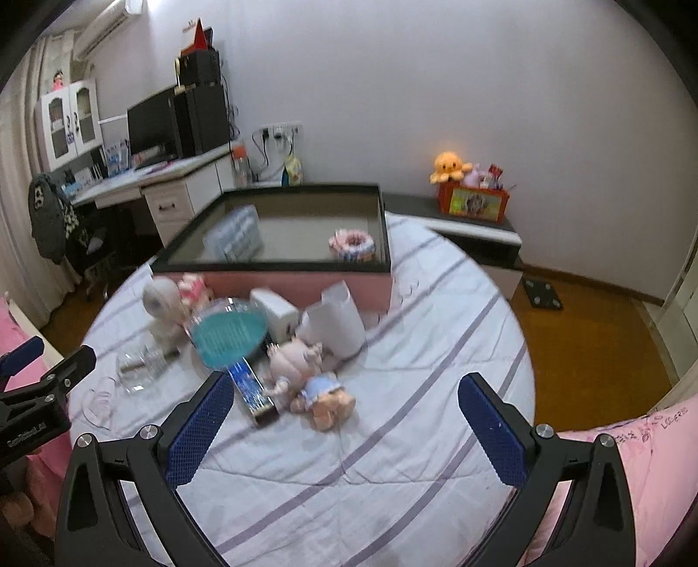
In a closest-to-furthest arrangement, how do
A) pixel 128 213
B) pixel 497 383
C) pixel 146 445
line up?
pixel 146 445, pixel 497 383, pixel 128 213

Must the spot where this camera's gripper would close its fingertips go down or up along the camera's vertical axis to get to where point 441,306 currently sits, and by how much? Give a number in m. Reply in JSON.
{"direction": "up", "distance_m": 0.029}

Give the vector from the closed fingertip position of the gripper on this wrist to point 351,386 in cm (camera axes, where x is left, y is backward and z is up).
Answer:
(-0.5, -8.7, -3.6)

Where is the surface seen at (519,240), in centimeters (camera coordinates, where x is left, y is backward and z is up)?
(-80.3, -102.6, 26.7)

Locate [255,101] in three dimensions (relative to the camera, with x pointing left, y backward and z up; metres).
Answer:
(0.483, -1.115, 1.076)

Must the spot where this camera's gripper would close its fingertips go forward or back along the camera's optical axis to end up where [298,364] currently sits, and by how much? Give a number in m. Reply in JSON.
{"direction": "forward", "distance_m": 0.069}

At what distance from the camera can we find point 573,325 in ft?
3.78

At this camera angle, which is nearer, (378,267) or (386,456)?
(386,456)

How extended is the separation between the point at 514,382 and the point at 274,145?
1512 millimetres

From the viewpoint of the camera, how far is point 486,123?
1.00 meters

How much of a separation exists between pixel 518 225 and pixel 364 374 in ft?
5.16

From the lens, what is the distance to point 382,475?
158mm

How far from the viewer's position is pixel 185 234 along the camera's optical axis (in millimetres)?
334

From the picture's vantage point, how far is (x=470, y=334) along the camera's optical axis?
0.25 m

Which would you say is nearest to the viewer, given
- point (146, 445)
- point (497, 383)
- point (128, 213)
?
point (146, 445)

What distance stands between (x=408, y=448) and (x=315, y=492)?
7.4 centimetres

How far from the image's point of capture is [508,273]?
1.11 m

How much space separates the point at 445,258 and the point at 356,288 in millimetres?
157

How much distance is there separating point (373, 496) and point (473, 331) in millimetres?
185

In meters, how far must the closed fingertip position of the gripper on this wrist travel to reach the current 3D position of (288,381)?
0.08

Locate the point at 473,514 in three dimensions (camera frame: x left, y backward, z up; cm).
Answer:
(-9.1, -12.6, -15.0)

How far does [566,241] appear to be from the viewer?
1275 mm

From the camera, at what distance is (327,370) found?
0.749 feet

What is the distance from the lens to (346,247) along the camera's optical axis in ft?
1.05

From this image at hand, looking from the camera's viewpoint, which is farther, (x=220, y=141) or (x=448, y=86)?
(x=220, y=141)

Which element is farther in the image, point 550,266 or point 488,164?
point 550,266

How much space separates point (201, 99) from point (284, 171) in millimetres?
602
